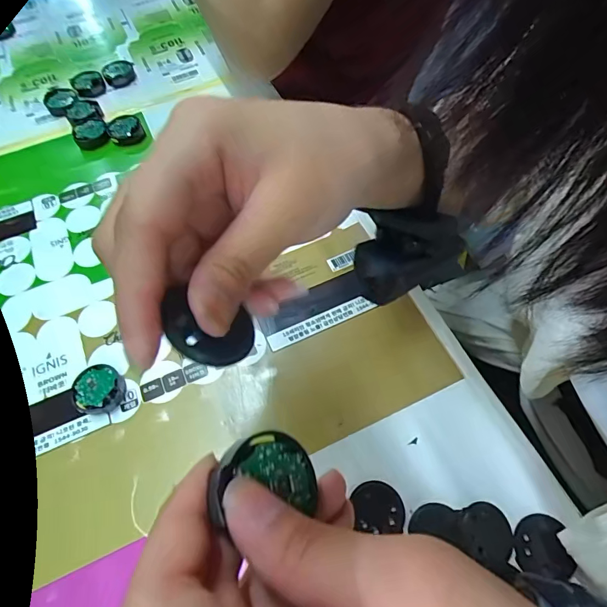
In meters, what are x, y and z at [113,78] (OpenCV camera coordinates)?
(-0.188, -0.223, 0.418)

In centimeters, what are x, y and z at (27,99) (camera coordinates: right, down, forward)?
(-27.4, -20.3, 41.9)

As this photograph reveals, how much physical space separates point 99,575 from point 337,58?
0.534 meters

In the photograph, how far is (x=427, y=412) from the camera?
0.252 m

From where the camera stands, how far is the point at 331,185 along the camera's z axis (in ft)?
0.463

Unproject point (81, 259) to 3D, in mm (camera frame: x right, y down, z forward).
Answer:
(-168, -33, 319)

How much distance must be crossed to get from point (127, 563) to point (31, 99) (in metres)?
0.429

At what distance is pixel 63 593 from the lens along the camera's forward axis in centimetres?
21.7

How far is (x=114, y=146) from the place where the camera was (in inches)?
14.77

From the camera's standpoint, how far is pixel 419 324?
28.3 centimetres

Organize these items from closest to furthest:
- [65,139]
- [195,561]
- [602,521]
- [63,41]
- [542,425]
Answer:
[195,561], [602,521], [542,425], [65,139], [63,41]

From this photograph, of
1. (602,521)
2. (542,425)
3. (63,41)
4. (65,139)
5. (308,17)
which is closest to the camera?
(602,521)

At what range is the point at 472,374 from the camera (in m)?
0.263

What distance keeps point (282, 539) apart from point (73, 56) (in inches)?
21.13

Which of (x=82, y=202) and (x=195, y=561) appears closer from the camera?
(x=195, y=561)

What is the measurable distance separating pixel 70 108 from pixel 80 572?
379 mm

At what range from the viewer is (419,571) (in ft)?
0.265

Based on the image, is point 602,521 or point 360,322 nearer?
point 602,521

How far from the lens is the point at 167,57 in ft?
1.440

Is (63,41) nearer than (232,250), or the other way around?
(232,250)

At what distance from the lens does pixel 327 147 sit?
0.454ft

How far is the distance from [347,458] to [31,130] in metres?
0.411

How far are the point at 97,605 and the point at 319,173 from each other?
0.780ft
